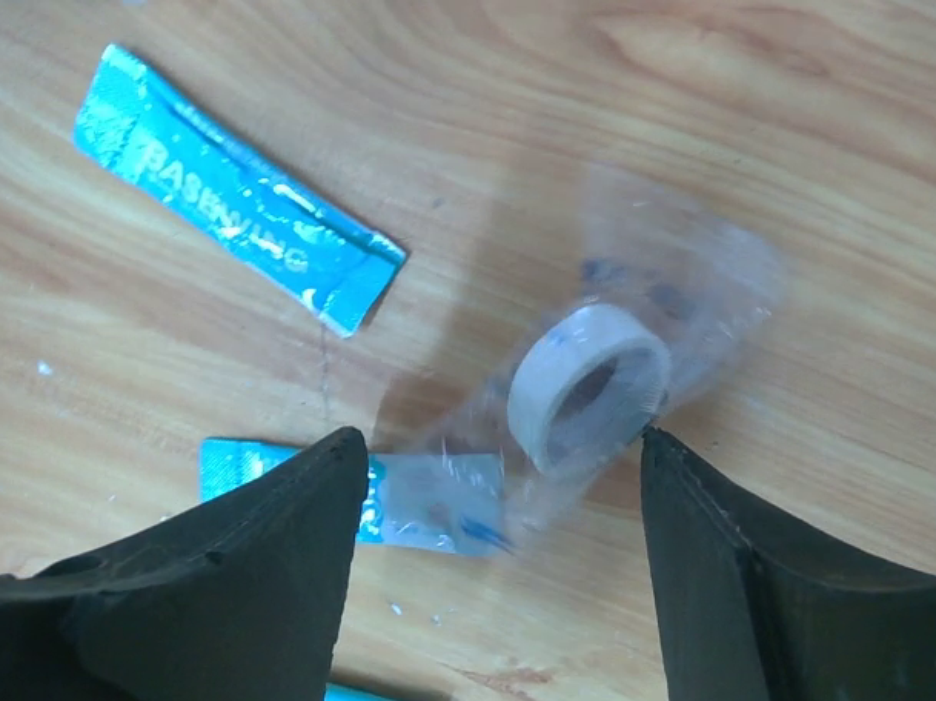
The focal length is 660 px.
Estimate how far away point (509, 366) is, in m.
0.15
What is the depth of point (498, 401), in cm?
15.4
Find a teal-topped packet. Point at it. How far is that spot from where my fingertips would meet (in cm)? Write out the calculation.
Where the fingertips would meet: pixel (495, 445), depth ~ 14.9 cm
Teal-topped packet: pixel (146, 134), depth ~ 14.2 cm
Ahead = object depth - fingertip depth = 14.2 - 14.9 = -0.7 cm
Right of the fingertips ~ -7.6 cm
Down from the fingertips ~ -6.8 cm
Straight-line distance = sqrt(ahead**2 + right**2 + down**2) = sqrt((-0.7)**2 + (-7.6)**2 + (-6.8)**2) = 10.2 cm
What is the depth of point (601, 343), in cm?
12.7
